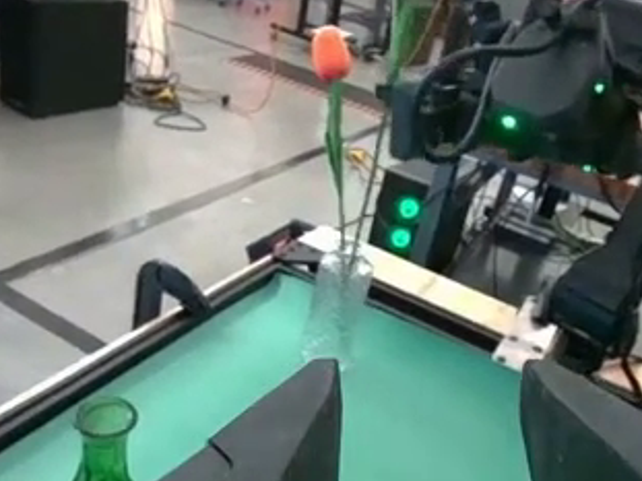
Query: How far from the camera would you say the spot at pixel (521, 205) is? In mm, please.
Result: 2877 millimeters
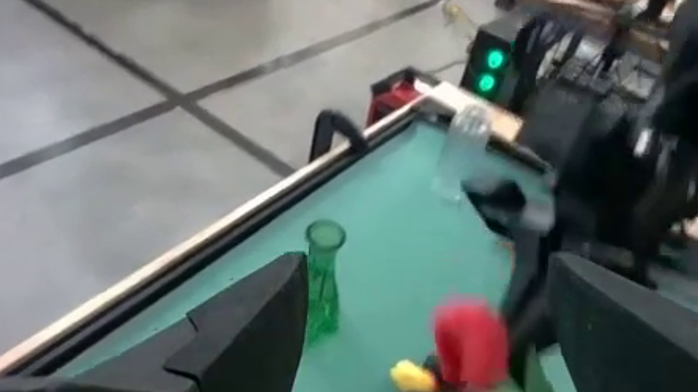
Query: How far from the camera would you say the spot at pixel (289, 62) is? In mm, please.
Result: 2699 millimeters
